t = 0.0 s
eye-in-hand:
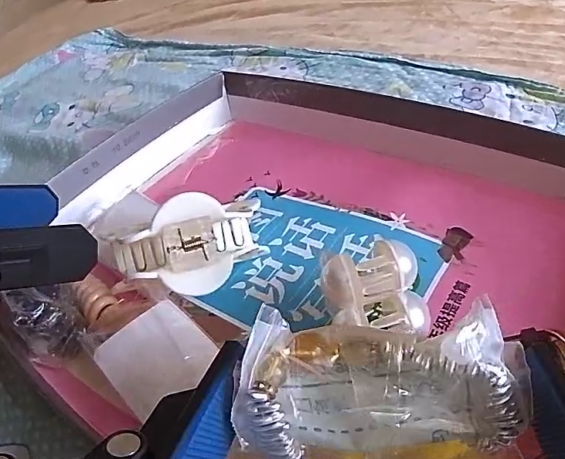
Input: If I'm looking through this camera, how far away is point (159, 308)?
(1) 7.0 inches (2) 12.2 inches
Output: (1) 7.0 inches
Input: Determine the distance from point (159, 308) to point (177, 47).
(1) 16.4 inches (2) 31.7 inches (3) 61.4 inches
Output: (1) 16.4 inches
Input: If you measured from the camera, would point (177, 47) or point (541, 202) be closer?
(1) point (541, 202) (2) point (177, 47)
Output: (1) point (541, 202)
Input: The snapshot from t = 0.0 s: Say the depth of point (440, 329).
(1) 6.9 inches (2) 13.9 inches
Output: (1) 6.9 inches
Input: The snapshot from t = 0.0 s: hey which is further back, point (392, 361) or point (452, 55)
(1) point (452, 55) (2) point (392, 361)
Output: (1) point (452, 55)
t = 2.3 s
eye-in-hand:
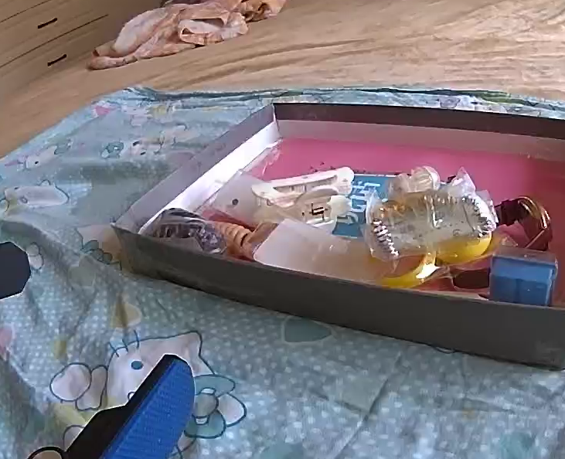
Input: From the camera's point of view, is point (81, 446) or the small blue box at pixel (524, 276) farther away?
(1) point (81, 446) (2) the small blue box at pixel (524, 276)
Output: (2) the small blue box at pixel (524, 276)
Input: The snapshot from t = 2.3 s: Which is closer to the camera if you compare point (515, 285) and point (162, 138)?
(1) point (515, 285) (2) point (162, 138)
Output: (1) point (515, 285)
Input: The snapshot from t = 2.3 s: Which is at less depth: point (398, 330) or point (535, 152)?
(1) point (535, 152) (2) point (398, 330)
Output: (2) point (398, 330)
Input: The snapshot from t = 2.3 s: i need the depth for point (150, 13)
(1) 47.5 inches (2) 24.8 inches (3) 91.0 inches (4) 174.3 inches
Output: (1) 47.5 inches
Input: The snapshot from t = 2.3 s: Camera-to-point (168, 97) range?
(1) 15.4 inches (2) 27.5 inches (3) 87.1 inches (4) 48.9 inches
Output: (2) 27.5 inches
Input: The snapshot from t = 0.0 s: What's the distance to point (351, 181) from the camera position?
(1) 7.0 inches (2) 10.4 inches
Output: (2) 10.4 inches
